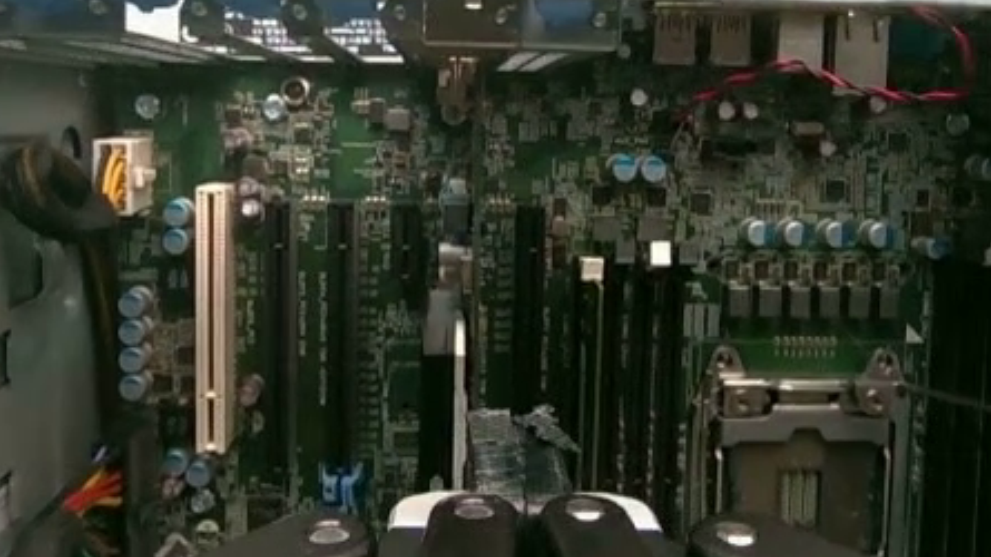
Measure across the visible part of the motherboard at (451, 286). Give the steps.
True size ≈ 27.2 cm
Edge pixels: (123, 286), (931, 286)
Size in pixels = 931 - 123 = 808 px
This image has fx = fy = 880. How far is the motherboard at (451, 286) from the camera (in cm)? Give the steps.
Depth = focal length · true size / size in pixels = 880 · 27.2 / 808 = 29.6 cm
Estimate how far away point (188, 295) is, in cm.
28.9
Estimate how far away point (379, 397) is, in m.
0.294
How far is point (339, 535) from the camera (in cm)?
10.1
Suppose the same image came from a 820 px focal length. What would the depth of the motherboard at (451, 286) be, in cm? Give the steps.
Depth = focal length · true size / size in pixels = 820 · 27.2 / 808 = 27.6 cm
